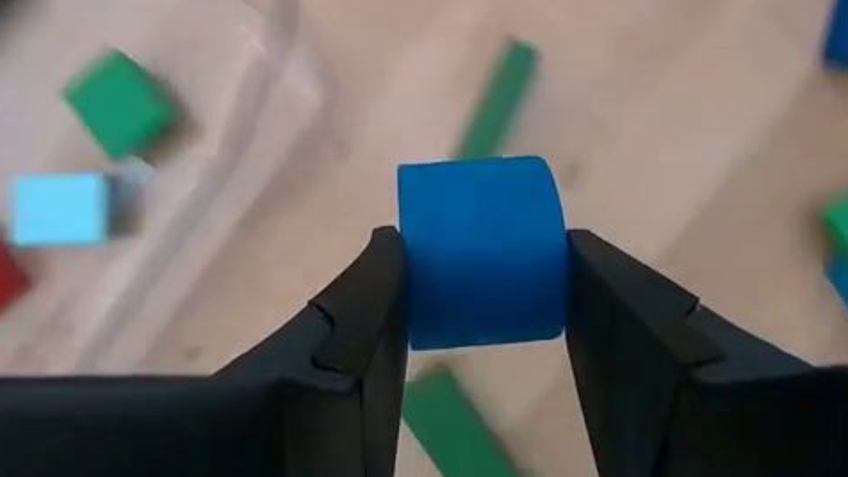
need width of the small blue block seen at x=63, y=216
Around 38 millimeters.
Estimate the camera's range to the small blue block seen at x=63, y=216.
Around 238 millimeters.
